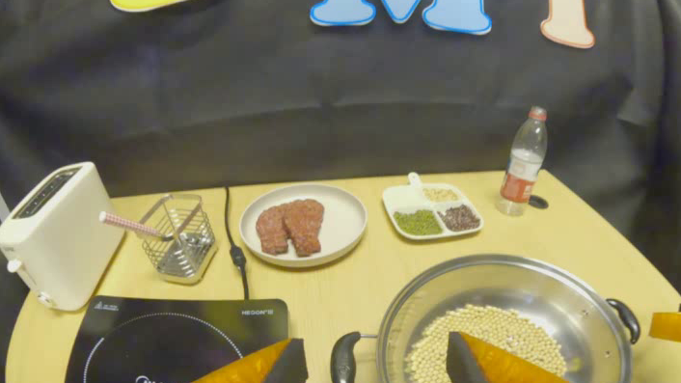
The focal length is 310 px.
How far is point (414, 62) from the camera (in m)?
0.552
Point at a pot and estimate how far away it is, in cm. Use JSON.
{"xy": [507, 282], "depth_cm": 35.9}
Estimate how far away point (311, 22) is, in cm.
46.5
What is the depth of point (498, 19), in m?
0.507
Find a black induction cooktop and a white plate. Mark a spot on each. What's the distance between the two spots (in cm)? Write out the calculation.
Black induction cooktop: pixel (151, 344), depth: about 24.9 cm
White plate: pixel (344, 221), depth: about 55.1 cm
Offset in the image plane: about 24.9 cm
Depth offset = 55.1 - 24.9 = 30.2 cm
Total distance = sqrt(offset in the image plane^2 + depth offset^2) = sqrt(24.9^2 + 30.2^2) = 39.1 cm
